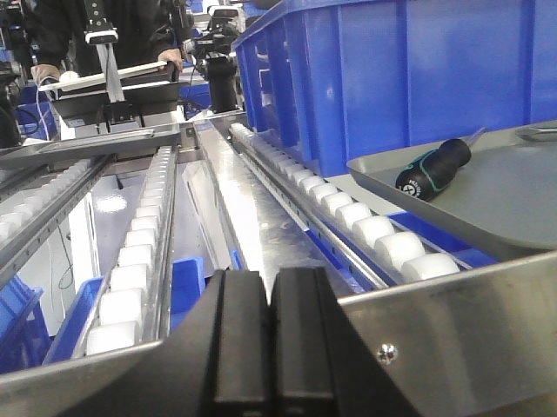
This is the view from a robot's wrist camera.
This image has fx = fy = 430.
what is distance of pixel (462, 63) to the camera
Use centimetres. Depth: 42.0 centimetres.
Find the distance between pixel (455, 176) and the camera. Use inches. The camera is 14.1 inches from pixel (455, 176).
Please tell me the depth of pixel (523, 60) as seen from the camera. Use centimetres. 43.2 centimetres, roughly.
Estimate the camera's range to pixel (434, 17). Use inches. Its depth is about 15.8 inches.
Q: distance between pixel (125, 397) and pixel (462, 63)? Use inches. The distance is about 17.3 inches.
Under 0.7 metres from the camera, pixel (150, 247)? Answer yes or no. Yes.
